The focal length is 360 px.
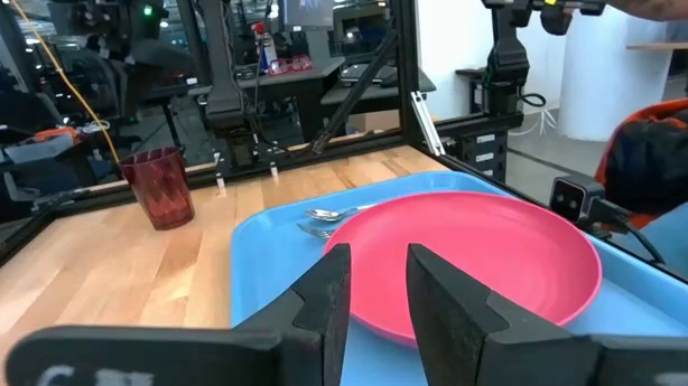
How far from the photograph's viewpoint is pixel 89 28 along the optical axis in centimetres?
40.4

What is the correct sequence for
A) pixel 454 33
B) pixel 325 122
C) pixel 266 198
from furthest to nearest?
1. pixel 454 33
2. pixel 325 122
3. pixel 266 198

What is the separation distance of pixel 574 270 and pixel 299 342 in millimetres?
347

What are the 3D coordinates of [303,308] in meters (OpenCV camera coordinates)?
(-0.008, 0.021, 0.066)

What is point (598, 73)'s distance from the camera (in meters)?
3.254

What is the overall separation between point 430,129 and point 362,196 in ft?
0.987

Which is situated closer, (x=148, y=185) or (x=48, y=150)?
(x=148, y=185)

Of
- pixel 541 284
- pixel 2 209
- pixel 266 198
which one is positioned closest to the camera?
pixel 541 284

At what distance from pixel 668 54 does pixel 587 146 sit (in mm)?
932

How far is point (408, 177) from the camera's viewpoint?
0.576m

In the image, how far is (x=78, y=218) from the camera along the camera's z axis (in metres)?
0.673

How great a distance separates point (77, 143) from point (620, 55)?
423.2 cm

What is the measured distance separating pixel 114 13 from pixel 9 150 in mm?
1950

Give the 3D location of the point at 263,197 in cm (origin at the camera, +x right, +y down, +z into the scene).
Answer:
(-14.5, 0.8, 65.5)

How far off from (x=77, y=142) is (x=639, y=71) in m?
4.356

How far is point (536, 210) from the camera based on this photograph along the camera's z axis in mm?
394

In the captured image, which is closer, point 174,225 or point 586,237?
point 586,237

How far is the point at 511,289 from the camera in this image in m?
0.333

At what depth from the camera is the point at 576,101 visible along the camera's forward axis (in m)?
3.399

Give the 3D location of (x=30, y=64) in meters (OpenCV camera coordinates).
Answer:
(-2.750, -1.131, 3.158)

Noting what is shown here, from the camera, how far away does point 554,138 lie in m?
3.680

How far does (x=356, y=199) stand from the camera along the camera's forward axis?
55.8cm
